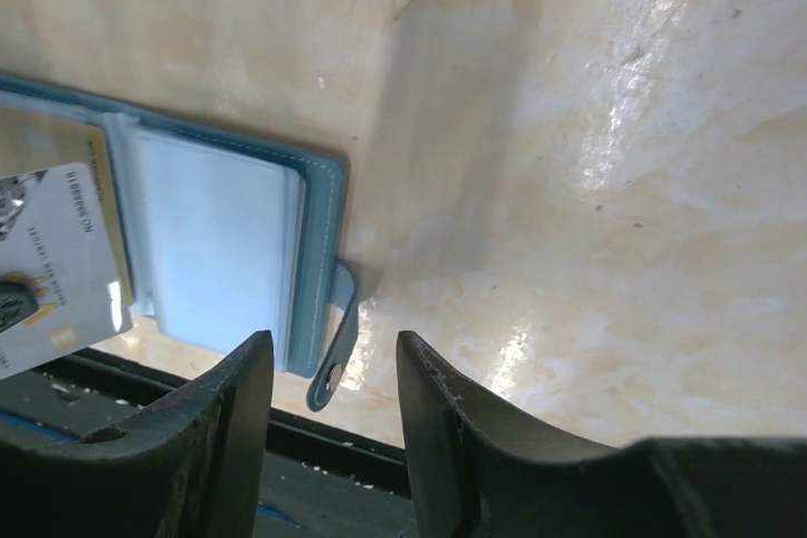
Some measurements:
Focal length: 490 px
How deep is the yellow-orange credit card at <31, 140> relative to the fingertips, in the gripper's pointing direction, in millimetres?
about 82 mm
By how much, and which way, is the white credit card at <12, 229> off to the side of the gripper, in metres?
0.105 m left
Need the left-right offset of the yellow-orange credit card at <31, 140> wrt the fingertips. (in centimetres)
12.1 cm left
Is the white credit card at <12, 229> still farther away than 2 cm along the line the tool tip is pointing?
yes
